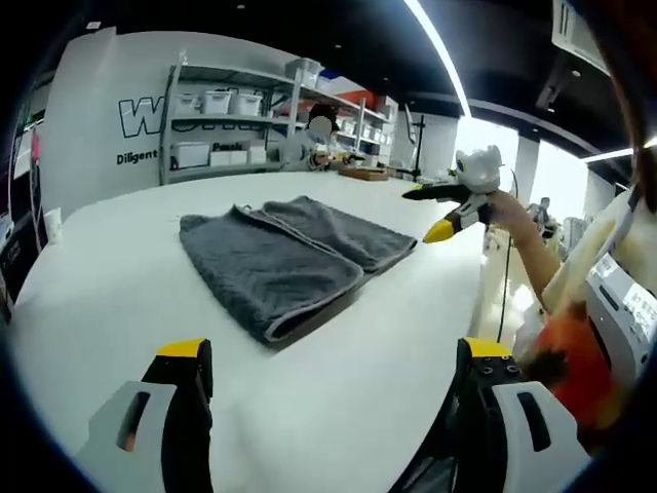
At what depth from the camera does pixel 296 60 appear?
7.070 feet

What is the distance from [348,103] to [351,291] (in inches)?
143.08

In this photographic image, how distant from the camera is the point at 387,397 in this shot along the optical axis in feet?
0.46

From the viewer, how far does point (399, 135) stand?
5.21 meters

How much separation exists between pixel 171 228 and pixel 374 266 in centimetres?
40.7

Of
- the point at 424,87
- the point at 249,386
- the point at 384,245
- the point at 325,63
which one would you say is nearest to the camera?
the point at 249,386

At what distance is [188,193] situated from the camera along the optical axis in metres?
0.65

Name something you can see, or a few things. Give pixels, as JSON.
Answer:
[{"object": "white bench", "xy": [124, 309]}]

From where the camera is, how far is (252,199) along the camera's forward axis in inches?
24.27

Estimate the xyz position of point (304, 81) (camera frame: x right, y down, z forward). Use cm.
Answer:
(-37.5, -219.0, 228.1)

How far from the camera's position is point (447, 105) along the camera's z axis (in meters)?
4.21

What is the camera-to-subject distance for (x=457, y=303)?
26.3 centimetres

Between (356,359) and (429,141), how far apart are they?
6.32 meters

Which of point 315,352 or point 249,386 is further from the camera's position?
point 315,352

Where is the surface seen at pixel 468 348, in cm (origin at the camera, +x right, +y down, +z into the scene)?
(7.0, 5.3, 8.7)

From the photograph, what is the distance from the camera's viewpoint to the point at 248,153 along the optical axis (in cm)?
240.9

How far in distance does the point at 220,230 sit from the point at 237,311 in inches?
8.98

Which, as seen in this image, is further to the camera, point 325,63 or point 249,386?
point 325,63
